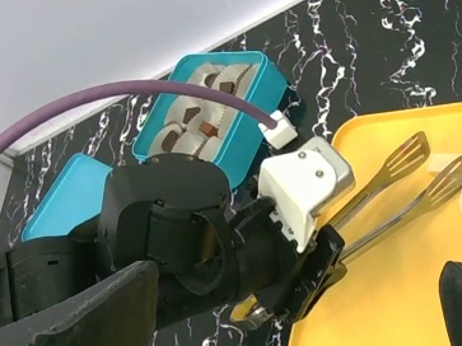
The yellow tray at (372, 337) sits 35.4cm from the gripper's fingertips.
